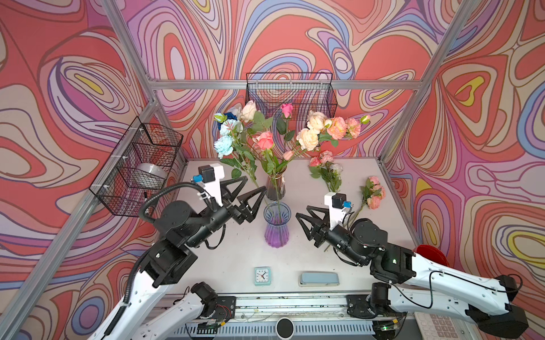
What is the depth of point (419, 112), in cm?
98.0
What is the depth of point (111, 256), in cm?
71.0
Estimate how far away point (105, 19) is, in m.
0.712
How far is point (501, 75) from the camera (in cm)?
61.7
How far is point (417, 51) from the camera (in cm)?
85.7
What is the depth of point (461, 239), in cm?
74.8
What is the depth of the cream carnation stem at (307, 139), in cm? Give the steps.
Physical size ≈ 8.4 cm
Opposite edges: (297, 133), (317, 145)
Apparent size = √((317 - 297)² + (145 - 133)²) = 23 px
Focal length ≈ 210 px
Depth = focal length · physical size / apparent size = 210 · 8.4 / 23 = 76.7 cm
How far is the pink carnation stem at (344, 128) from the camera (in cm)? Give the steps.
Physical size ≈ 18.6 cm
Opposite edges: (318, 139), (370, 118)
Apparent size = √((370 - 318)² + (139 - 118)²) = 56 px
Depth = focal length · physical size / apparent size = 210 · 18.6 / 56 = 69.8 cm
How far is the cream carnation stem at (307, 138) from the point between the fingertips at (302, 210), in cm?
25.8
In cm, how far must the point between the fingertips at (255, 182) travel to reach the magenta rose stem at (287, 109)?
38.6
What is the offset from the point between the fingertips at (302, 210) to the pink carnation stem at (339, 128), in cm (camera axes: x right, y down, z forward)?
13.8, -26.6, 9.2
